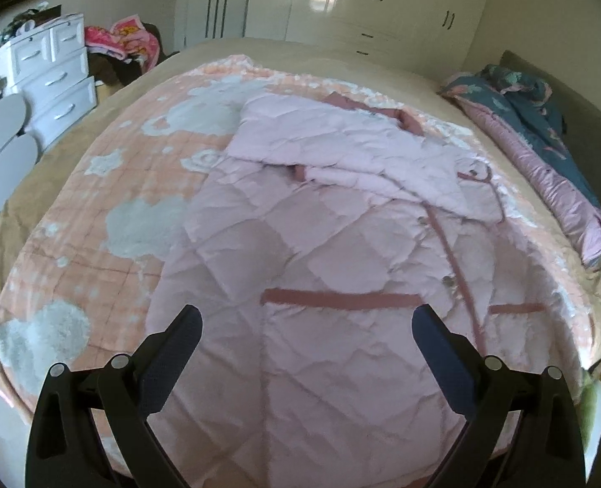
Measure the straight-line distance from the spot at [157, 161] to the spot at [149, 333]. I need it in inches. Round it. Return JSON.
=> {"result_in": 10}
Who's farther from the camera here, the spot at [268, 140] or the spot at [214, 409]? Return JSON.
=> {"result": "spot at [268, 140]"}
Could you estimate how far the spot at [149, 333] is from the camera in inches? Round it. Return JSON.
=> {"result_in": 6}
depth of the spot at [442, 61]
I need it in inches. Round it. Return JSON.
=> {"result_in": 78}
Find out if the spot at [157, 161] is farther than 26 inches from the camera
Return JSON.
=> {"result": false}
the spot at [419, 212] vs the spot at [341, 88], which is further away
Return JSON.
=> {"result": "spot at [341, 88]"}
